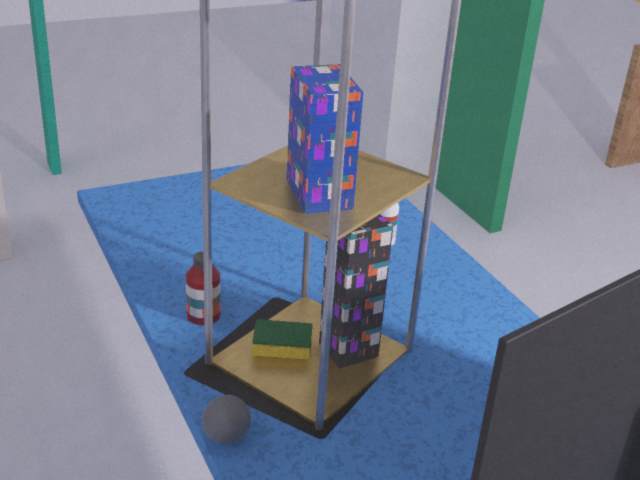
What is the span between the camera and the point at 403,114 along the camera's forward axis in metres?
3.544

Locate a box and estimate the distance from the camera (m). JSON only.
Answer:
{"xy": [359, 292], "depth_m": 1.299}

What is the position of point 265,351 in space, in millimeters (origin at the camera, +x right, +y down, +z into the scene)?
(-84, 173, 1368)

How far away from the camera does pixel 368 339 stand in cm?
135.8

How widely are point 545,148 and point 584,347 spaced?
3558 mm

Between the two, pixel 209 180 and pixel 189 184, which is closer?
pixel 209 180

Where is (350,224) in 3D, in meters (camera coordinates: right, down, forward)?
(0.039, -0.020, 1.130)

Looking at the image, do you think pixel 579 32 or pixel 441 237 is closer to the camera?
pixel 441 237

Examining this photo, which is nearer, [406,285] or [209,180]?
[209,180]

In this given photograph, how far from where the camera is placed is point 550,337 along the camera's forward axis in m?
0.736

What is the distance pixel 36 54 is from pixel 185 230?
2106mm

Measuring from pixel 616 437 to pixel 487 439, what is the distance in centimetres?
25.2

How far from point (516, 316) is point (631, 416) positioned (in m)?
0.588

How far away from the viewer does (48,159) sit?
372.5cm

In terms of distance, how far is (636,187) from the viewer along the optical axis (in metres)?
3.899

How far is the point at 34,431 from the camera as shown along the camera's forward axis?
2416 mm

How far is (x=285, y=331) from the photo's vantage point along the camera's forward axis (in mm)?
1385

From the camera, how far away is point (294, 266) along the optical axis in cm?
161.2
